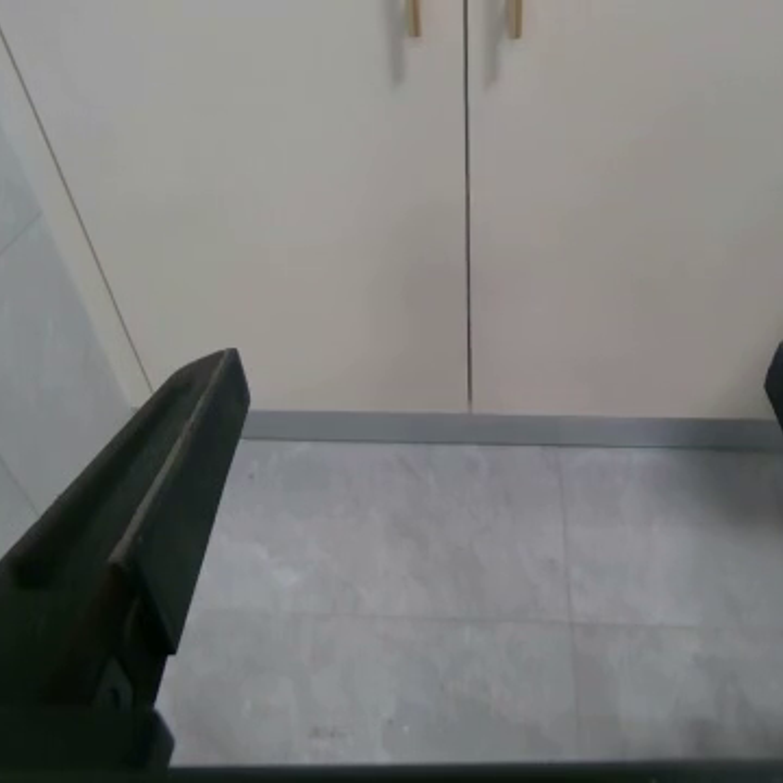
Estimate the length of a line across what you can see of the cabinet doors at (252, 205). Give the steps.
Physical size ≈ 36.6 cm
Opposite edges: (70, 205), (466, 205)
Size in pixels = 466 - 70 = 396 px
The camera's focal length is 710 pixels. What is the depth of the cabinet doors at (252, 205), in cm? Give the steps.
Distance = focal length · physical size / size in pixels = 710 · 36.6 / 396 = 65.6 cm
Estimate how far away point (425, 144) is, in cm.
59.7
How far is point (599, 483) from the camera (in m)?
0.870
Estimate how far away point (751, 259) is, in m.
0.659
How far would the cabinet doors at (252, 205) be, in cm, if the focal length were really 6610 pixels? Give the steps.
Distance = focal length · physical size / size in pixels = 6610 · 36.6 / 396 = 610.9 cm
